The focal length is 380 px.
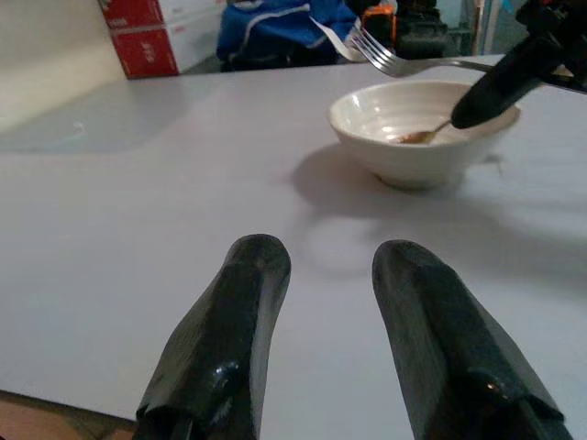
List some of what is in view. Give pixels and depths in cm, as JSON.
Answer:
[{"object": "bowl", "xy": [413, 127], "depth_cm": 36.6}]

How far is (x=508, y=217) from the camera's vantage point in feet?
0.911

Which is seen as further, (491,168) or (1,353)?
(491,168)

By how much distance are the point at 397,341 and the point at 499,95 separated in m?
0.220

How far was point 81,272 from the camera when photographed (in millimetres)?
291

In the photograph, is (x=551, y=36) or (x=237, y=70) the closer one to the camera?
(x=551, y=36)

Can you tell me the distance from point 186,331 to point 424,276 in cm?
4.7

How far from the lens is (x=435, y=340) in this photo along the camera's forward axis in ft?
0.205

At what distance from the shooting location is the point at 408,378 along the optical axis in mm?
76

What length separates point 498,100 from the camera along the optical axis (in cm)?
24.3

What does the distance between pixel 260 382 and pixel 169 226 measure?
0.927 feet

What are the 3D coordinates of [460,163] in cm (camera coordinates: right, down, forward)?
(12.3, -4.2, 27.9)

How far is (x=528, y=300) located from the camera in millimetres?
215

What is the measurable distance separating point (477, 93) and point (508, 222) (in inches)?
3.78

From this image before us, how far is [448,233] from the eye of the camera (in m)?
0.273

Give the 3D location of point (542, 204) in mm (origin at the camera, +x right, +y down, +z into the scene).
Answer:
(188, -11, 284)

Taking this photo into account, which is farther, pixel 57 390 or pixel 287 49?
pixel 287 49

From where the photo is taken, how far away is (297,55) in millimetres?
799
